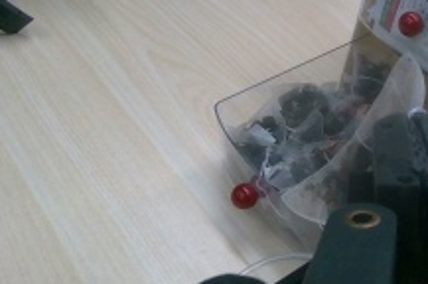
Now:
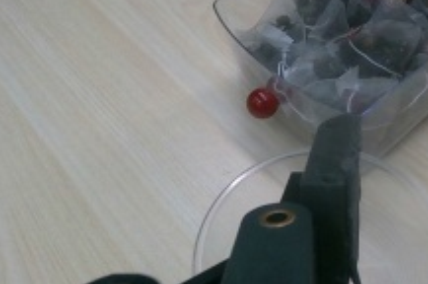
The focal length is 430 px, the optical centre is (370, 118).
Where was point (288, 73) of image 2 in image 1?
[269, 172]
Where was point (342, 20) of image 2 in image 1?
[319, 127]
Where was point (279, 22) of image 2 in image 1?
[265, 123]
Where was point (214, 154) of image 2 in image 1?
[193, 233]
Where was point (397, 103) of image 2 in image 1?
hidden
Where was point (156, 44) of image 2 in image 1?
[151, 121]
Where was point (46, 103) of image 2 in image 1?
[45, 168]
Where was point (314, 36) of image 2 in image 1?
[293, 138]
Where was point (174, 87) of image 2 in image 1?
[164, 165]
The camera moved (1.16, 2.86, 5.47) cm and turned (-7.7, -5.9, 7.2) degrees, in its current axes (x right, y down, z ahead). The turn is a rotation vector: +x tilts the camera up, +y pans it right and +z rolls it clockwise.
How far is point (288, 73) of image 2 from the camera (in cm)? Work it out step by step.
Same point in image 1: (269, 172)
Lens distortion: small
Corrected for the turn = (269, 172) rotated by (7.7, 5.9, -7.2) degrees = (319, 123)
Shift in y = 123 - 73 = 50 px
Pixels from centre = 123 - 118 = 5 px
Depth = (focal length * move down - pixels from centre * move ahead) / shift = (430 * 2.86 - 5 * 5.47) / 50 = (1229.8 - 27.35) / 50 = 1202.45 / 50 = 24.0 cm
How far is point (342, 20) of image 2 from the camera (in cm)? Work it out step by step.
Same point in image 1: (319, 127)
Lens distortion: small
Corrected for the turn = (319, 127) rotated by (7.7, 5.9, -7.2) degrees = (361, 73)
Shift in y = 73 - 20 = 53 px
Pixels from centre = 73 - 118 = -45 px
Depth = (focal length * move down - pixels from centre * move ahead) / shift = (430 * 2.86 - (-45) * 5.47) / 53 = (1229.8 - (-246.15)) / 53 = 1475.95 / 53 = 27.8 cm
